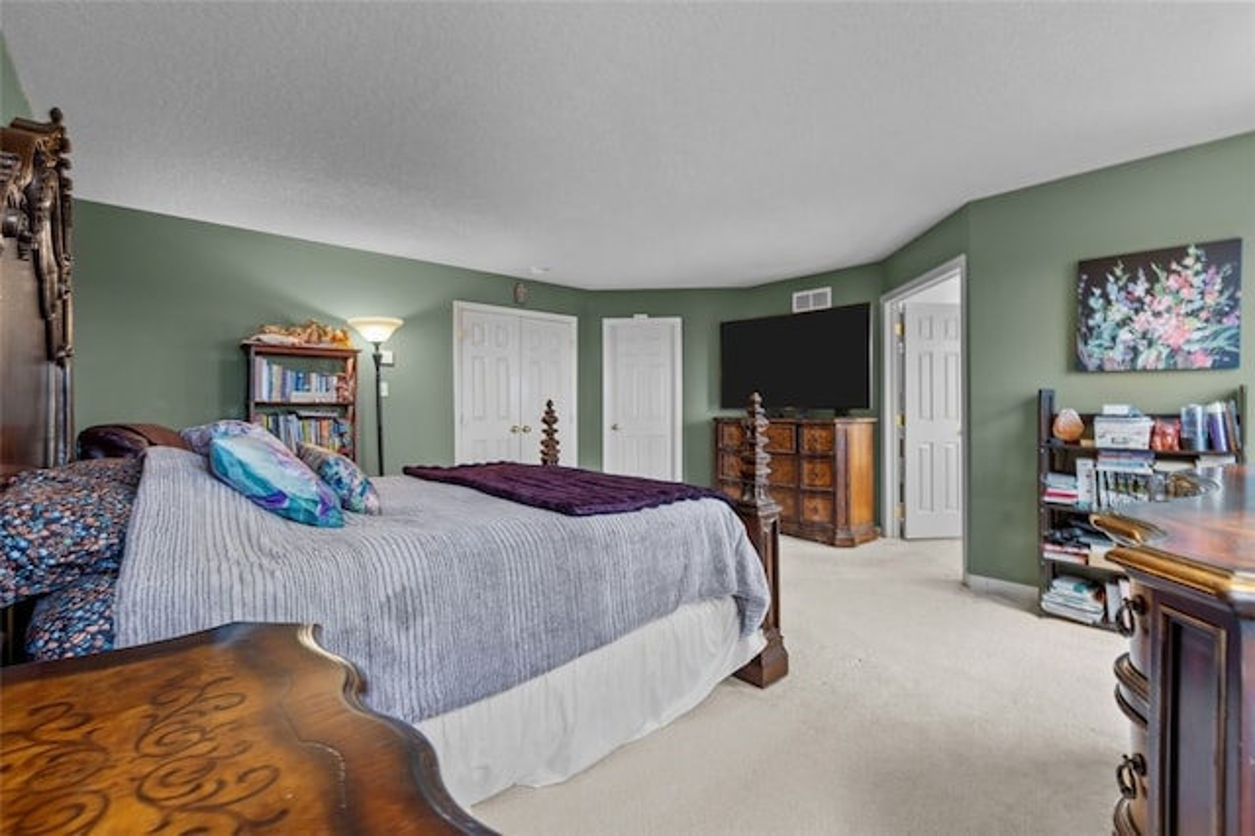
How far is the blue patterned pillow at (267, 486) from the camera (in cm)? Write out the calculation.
Endpoints: (208, 445), (344, 519)
Real size ≈ 43.9 cm
Size in the image = √((344 - 208)² + (519 - 445)²) = 155 px
Focal length ≈ 560 px
Distance = focal length × real size / size in the image = 560 × 43.9 / 155 = 158.6 cm
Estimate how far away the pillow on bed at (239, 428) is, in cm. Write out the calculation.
Endpoints: (181, 438), (278, 438)
Real size ≈ 31.8 cm
Size in the image = 278 - 181 = 97 px
Distance = focal length × real size / size in the image = 560 × 31.8 / 97 = 183.6 cm
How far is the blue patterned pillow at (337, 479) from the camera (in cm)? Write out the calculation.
Endpoints: (313, 444), (373, 514)
Real size ≈ 31.6 cm
Size in the image = √((373 - 313)² + (514 - 444)²) = 92 px
Distance = focal length × real size / size in the image = 560 × 31.6 / 92 = 192.3 cm
